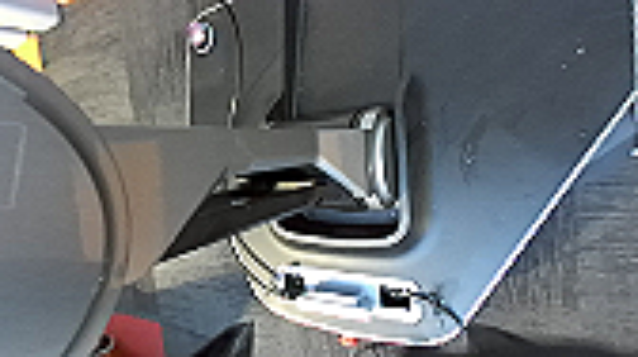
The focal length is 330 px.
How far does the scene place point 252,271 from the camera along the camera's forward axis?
0.591 meters

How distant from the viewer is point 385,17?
0.513m

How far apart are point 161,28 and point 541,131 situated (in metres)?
1.078

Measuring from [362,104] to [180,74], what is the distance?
0.732 m

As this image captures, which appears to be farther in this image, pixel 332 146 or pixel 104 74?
pixel 104 74

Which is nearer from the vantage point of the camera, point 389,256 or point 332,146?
point 332,146

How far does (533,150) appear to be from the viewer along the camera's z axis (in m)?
0.385

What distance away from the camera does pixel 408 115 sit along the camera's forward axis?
18.09 inches

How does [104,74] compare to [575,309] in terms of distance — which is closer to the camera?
[575,309]

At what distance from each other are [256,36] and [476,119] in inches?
15.27

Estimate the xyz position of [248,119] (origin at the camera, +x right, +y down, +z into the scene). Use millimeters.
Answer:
(-111, -113, 604)

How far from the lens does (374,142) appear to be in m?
0.385

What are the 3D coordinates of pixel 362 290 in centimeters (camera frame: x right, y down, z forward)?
(7.7, 15.8, 48.0)

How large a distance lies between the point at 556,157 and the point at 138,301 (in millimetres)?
1419

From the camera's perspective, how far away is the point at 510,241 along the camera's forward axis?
0.398m

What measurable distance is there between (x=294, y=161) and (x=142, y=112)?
1.053m

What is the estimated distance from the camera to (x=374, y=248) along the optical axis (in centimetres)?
46.9

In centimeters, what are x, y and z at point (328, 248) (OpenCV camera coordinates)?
(2.9, 10.3, 50.6)

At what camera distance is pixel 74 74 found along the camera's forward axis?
1322mm

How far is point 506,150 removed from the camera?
1.310ft

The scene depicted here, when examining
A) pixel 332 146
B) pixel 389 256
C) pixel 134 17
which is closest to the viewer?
pixel 332 146

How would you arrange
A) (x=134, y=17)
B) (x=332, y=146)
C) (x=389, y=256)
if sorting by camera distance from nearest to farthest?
(x=332, y=146) < (x=389, y=256) < (x=134, y=17)

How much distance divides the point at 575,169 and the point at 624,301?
418 millimetres
